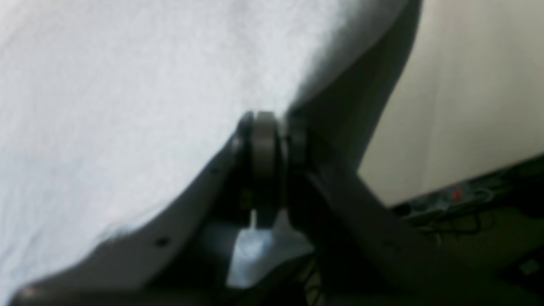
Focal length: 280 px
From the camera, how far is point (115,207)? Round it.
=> 0.20 m
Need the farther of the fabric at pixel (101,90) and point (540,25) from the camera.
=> the fabric at pixel (101,90)
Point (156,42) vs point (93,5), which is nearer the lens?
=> point (156,42)
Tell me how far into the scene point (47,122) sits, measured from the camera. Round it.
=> 0.24 m
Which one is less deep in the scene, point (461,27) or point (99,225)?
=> point (461,27)
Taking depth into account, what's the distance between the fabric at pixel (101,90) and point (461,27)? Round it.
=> 0.24 m
